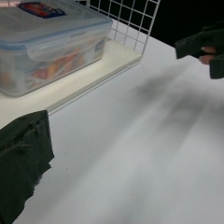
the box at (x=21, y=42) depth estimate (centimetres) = 21
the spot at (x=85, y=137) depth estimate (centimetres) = 24
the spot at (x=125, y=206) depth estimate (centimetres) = 18
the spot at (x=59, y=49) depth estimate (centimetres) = 25
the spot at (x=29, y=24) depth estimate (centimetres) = 24
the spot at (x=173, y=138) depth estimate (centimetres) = 26
